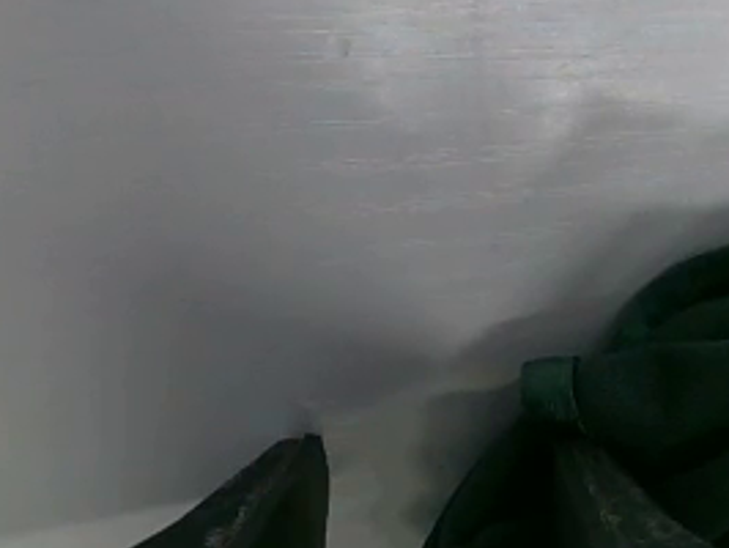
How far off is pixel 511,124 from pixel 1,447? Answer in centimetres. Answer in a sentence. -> Pixel 1,447 and pixel 511,124 are 7.5 cm apart.
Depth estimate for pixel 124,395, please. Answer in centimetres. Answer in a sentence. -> The depth of pixel 124,395 is 13.8 cm.
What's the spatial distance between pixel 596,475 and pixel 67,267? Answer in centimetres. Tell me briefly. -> Straight-line distance, pixel 596,475 to pixel 67,267: 6.5 cm.
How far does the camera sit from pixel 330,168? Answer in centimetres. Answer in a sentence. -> The picture puts pixel 330,168 at a depth of 13.0 cm.
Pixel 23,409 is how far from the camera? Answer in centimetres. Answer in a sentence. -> The estimated depth of pixel 23,409 from the camera is 13.5 cm.
